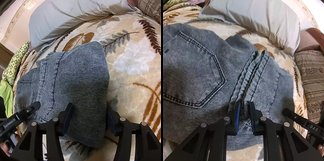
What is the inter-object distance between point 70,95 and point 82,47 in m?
0.10

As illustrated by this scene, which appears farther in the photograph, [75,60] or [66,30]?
[66,30]

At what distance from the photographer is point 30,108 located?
169 mm

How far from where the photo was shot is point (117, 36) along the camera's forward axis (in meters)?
0.17

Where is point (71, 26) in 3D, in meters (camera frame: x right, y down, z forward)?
(-0.054, -0.268, 0.308)

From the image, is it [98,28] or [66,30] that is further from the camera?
[66,30]

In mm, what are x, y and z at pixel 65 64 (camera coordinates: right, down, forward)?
(-34, -35, 163)

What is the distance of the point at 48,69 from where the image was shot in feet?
0.65

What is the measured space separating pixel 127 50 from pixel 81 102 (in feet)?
0.50

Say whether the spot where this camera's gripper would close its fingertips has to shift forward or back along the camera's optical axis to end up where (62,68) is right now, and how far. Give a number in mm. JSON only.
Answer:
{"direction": "forward", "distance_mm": 39}

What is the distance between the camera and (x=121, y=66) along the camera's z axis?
13.5 cm

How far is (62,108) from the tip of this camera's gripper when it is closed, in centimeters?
5.4

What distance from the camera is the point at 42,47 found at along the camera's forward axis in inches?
15.37

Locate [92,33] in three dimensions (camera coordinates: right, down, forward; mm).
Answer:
(38, -173, 239)

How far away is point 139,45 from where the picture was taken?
13.0 cm

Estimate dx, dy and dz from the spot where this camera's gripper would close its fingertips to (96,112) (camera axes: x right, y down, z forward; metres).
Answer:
(0.009, 0.003, -0.023)

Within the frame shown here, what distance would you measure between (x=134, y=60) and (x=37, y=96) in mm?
270

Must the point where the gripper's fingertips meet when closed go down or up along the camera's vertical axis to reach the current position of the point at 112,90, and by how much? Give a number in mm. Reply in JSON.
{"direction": "up", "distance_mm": 27}

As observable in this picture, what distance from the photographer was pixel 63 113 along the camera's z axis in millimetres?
96

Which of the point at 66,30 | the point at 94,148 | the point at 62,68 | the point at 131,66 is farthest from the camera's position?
the point at 66,30

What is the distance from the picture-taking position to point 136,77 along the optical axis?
0.352ft

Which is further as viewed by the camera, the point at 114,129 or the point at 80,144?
the point at 80,144

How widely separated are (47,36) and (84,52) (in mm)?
330

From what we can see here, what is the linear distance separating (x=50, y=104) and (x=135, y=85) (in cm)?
18.2

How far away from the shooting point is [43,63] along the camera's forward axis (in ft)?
0.70

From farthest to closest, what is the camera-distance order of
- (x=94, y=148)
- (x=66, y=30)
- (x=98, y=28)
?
(x=66, y=30) > (x=98, y=28) > (x=94, y=148)

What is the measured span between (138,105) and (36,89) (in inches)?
10.42
